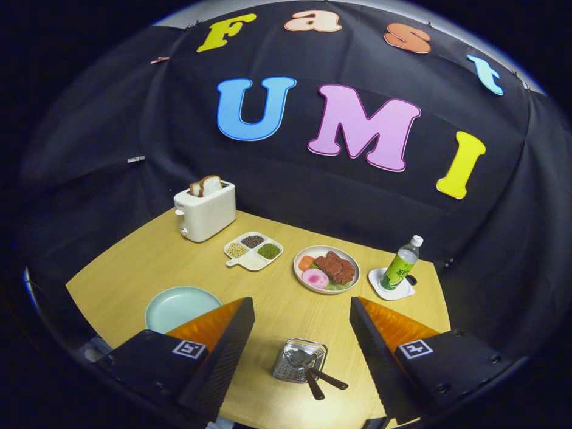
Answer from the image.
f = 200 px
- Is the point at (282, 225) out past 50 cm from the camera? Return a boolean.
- true
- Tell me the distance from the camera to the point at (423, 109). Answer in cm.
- 43.4 cm
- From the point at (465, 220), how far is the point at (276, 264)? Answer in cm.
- 74.9 cm
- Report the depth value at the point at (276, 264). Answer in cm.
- 58.1 cm
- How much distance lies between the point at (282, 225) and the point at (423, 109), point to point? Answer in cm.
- 72.7 cm
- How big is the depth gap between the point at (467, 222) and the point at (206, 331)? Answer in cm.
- 45.7 cm
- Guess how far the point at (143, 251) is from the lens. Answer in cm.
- 54.8 cm
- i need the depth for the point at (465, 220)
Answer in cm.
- 54.5 cm
